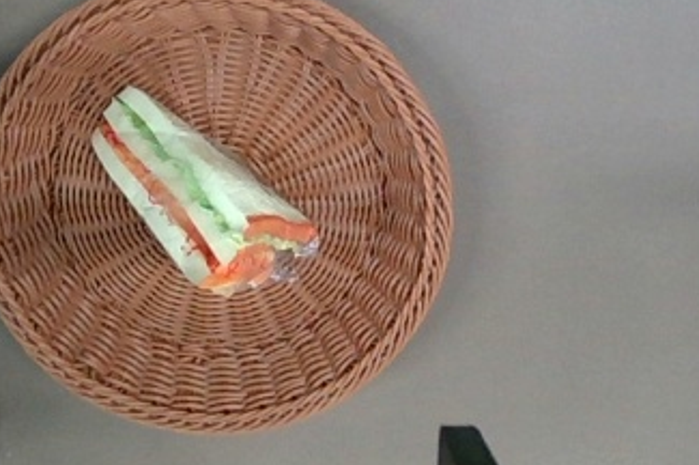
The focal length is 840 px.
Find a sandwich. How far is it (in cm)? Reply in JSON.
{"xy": [231, 233], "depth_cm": 43.9}
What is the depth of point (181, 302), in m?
0.563
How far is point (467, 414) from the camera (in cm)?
59.9
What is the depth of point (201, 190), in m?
0.460
